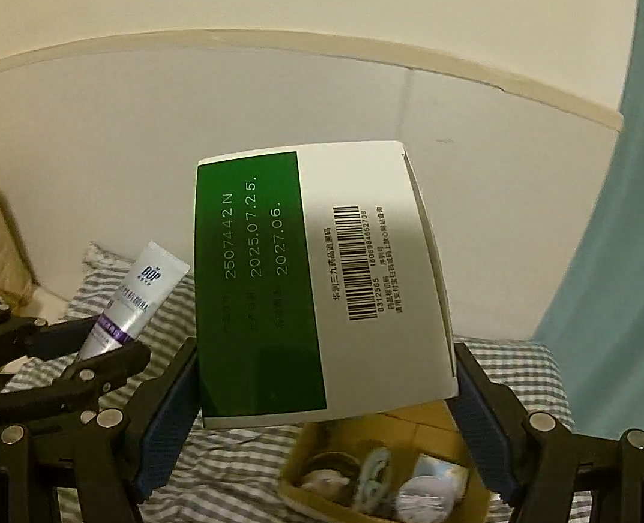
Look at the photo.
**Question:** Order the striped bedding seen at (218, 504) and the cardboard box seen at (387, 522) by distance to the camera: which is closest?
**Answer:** The cardboard box

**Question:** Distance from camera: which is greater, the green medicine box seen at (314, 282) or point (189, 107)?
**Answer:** Point (189, 107)

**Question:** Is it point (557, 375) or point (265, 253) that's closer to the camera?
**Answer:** Point (265, 253)

